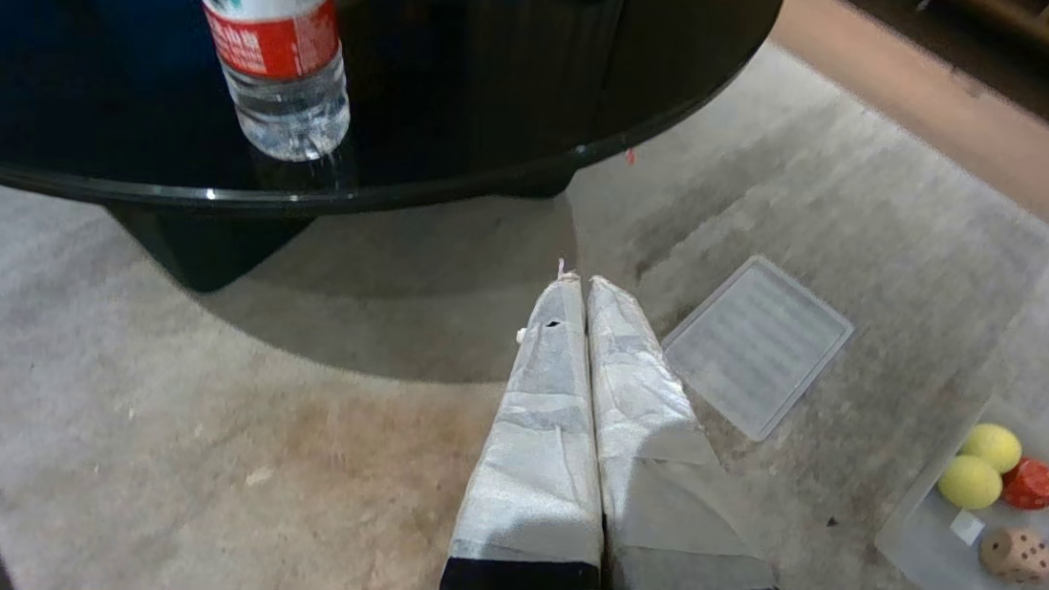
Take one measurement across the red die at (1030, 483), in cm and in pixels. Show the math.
Real size ≈ 6.2 cm
Edge pixels: (1029, 509), (1032, 459)
Apparent size = √((1032 - 1029)² + (509 - 459)²) = 50 px
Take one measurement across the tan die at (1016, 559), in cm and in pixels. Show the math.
Real size ≈ 6.1 cm
Edge pixels: (1016, 529), (1016, 581)
Apparent size = 581 - 529 = 52 px
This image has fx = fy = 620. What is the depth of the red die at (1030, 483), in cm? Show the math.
Depth = focal length × real size / apparent size = 620 × 6.2 / 50 = 76.9 cm
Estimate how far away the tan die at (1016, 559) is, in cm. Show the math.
Depth = focal length × real size / apparent size = 620 × 6.1 / 52 = 72.7 cm
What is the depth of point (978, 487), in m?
0.75
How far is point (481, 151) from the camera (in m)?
0.40
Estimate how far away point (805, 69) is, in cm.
127.3
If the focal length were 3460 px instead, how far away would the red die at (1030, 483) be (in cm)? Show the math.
Depth = focal length × real size / apparent size = 3460 × 6.2 / 50 = 429.0 cm
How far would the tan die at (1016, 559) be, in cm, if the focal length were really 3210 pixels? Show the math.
Depth = focal length × real size / apparent size = 3210 × 6.1 / 52 = 376.6 cm
